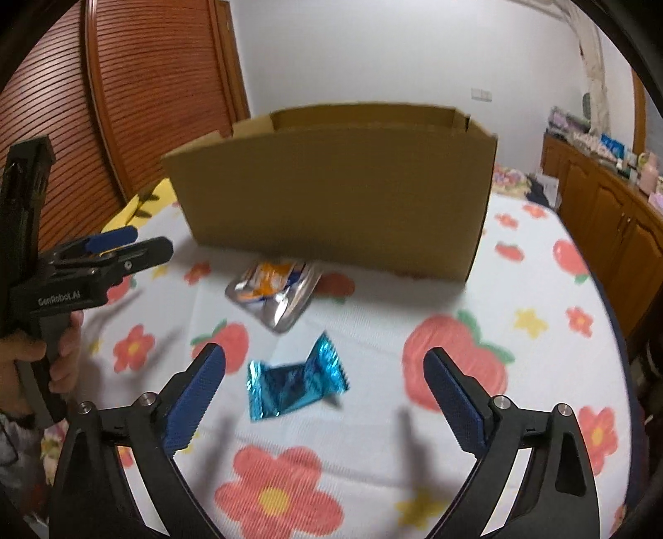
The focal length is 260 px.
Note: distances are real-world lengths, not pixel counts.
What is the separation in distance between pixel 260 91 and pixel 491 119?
1.920 metres

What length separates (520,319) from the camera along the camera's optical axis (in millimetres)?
156

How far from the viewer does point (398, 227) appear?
0.180m

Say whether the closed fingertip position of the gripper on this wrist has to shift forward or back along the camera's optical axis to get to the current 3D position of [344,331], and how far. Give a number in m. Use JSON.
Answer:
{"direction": "forward", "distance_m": 0.047}

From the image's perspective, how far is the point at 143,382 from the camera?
0.153m

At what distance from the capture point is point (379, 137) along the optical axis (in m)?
0.138

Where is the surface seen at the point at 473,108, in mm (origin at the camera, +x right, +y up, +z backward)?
(1122, 1251, -1373)

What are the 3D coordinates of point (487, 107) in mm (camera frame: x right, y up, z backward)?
(1229, 1264, -1320)

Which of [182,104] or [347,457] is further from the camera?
[182,104]

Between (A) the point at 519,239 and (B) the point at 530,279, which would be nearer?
(B) the point at 530,279

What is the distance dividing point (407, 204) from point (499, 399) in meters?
0.135

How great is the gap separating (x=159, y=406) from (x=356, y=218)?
171mm

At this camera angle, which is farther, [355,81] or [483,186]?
[355,81]

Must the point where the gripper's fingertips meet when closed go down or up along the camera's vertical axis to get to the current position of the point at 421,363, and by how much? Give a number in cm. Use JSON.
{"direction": "down", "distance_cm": 2.0}

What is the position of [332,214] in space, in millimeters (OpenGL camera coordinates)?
(6, 47, -193)

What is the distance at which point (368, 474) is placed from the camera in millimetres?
102

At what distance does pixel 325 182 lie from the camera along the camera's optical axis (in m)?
0.175

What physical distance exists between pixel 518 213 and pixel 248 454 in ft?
1.290

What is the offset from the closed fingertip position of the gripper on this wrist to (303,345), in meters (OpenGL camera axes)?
(-0.015, -0.012, -0.042)

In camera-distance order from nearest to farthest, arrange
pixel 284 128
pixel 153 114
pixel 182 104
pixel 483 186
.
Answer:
pixel 483 186 < pixel 284 128 < pixel 153 114 < pixel 182 104

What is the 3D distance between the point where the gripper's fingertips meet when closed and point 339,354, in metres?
0.038

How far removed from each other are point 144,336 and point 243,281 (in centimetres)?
11.3

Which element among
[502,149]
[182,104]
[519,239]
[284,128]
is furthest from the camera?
[502,149]

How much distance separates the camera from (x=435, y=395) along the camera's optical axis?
98 millimetres

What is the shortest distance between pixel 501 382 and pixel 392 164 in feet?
0.519

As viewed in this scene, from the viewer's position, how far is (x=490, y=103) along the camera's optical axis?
4.210 ft

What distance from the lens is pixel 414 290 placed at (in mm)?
196
